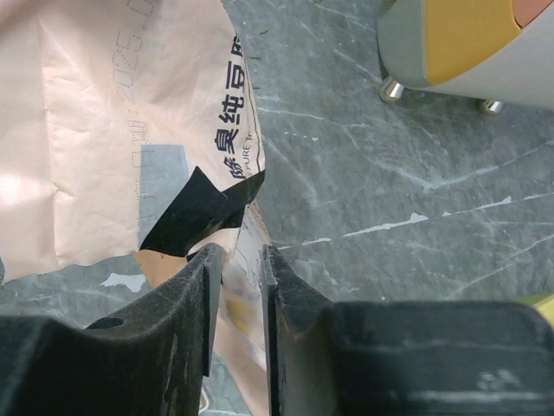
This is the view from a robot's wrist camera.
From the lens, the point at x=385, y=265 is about 39 cm away.
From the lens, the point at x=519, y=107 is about 46 cm away.
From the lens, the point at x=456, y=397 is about 3 cm away.
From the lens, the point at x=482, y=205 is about 43 cm away.
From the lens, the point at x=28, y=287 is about 30 cm away.
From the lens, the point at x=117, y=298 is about 32 cm away.
